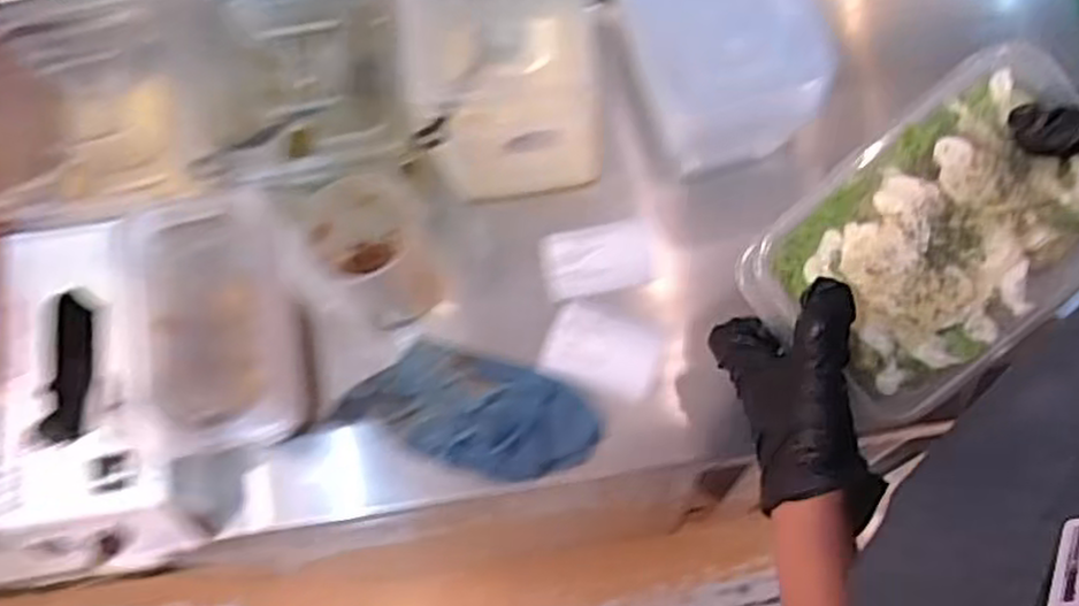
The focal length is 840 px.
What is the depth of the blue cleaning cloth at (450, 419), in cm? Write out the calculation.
Edges: (362, 381), (592, 457)
Physical size ~ 17.1 cm
Apparent size = sqrt((592 - 362)**2 + (457 - 381)**2) = 242 px
Depth = focal length * physical size / apparent size = 840 * 17.1 / 242 = 59.4 cm
